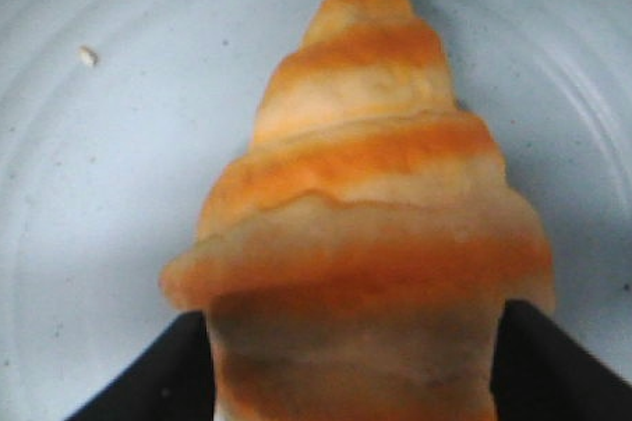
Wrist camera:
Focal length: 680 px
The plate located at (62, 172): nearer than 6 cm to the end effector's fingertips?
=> No.
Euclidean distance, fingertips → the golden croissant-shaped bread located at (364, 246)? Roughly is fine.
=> I estimate 2 cm.
